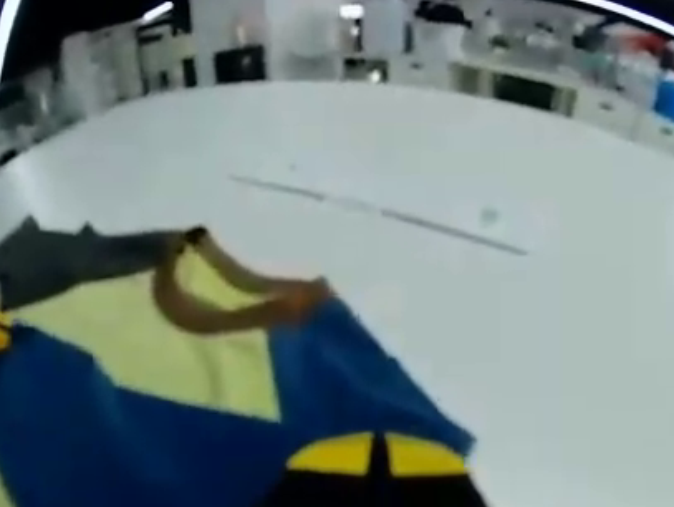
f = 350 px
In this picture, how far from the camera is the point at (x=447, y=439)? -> 121 mm
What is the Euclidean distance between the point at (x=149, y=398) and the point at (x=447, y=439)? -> 140 mm
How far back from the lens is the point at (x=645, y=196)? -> 308 mm
